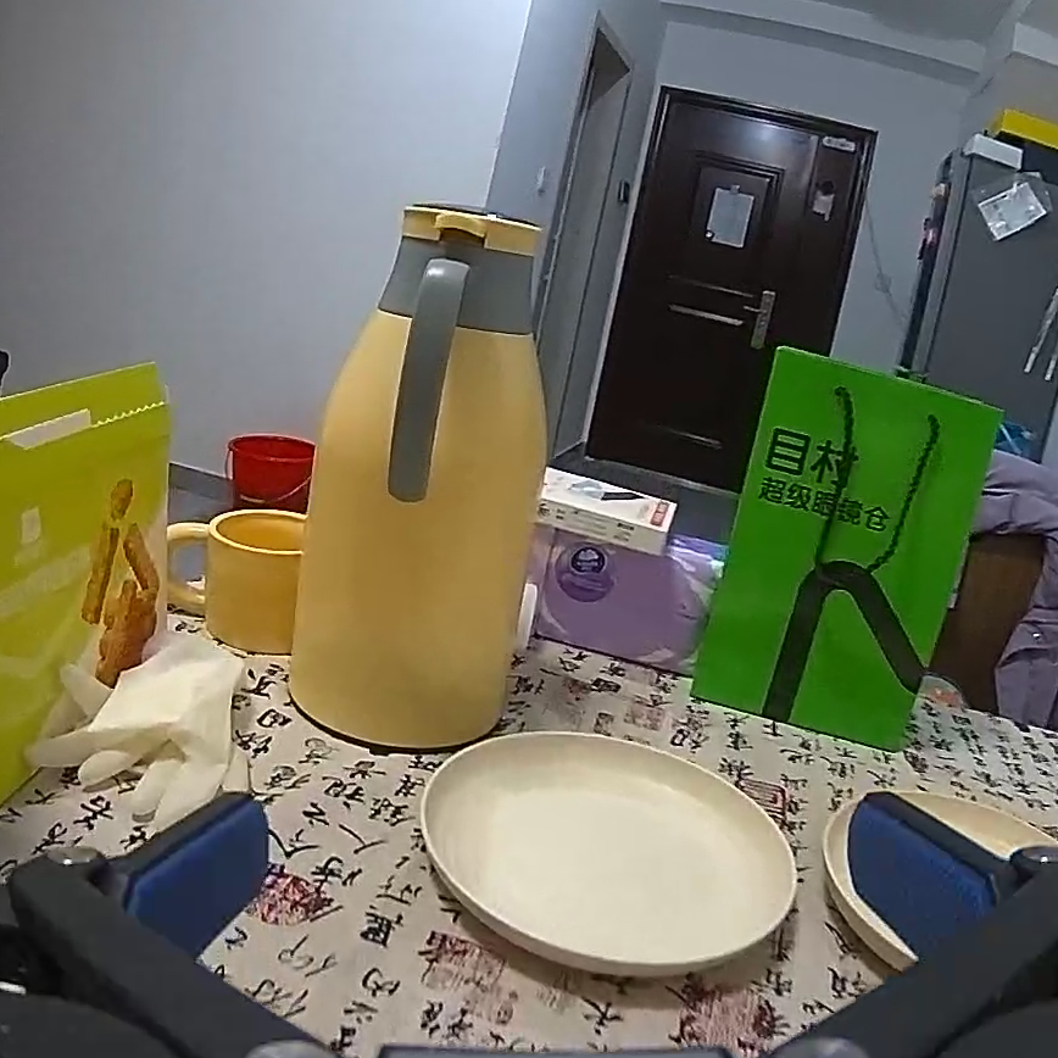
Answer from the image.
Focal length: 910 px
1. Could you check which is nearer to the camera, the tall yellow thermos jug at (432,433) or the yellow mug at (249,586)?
tall yellow thermos jug
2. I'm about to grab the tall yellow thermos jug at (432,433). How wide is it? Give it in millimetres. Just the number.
132
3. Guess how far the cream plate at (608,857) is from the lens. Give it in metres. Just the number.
0.484
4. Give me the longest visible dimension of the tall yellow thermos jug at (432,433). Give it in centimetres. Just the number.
31.5
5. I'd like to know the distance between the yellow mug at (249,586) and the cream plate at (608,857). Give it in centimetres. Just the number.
31.1
